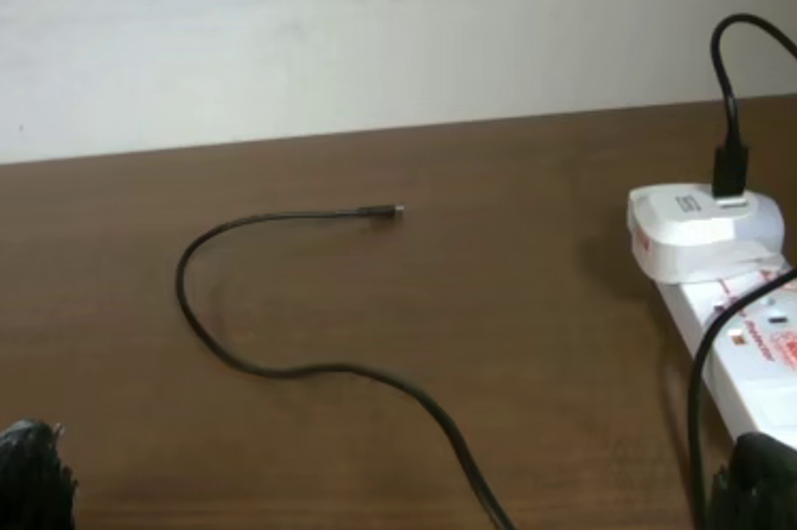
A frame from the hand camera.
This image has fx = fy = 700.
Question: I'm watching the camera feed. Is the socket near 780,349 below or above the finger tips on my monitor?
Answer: The socket near 780,349 appears above the finger tips in the frame.

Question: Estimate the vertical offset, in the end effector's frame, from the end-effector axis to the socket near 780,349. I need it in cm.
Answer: Shift 11.2 cm down.

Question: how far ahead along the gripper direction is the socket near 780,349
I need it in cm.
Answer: Something like 18.0 cm.

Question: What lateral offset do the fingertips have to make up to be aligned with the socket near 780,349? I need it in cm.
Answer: About 16.8 cm to the right, I think.

